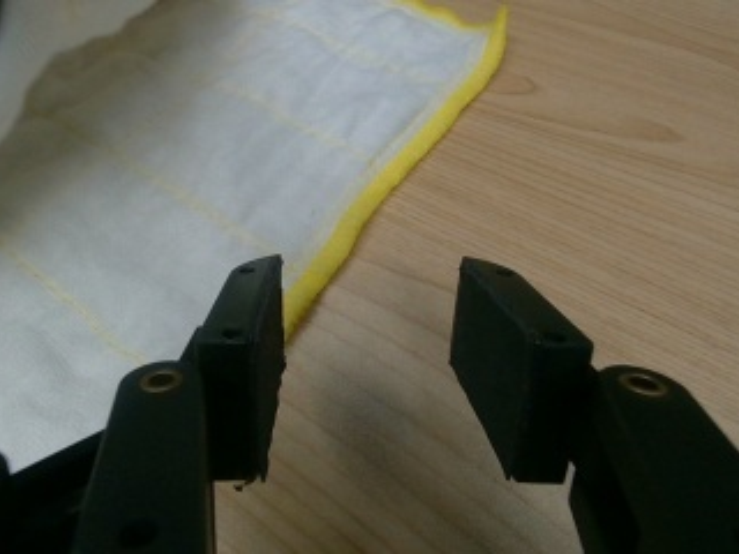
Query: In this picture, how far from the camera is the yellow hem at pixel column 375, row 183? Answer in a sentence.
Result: It's 6.4 in away.
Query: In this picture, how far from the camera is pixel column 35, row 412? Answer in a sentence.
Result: It's 4.6 in away.
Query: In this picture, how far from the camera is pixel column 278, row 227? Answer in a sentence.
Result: It's 5.9 in away.
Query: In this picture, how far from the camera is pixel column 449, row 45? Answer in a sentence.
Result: It's 8.0 in away.
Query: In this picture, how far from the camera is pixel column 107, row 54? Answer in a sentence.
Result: It's 7.7 in away.
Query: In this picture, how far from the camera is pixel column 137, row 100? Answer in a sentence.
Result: It's 7.1 in away.
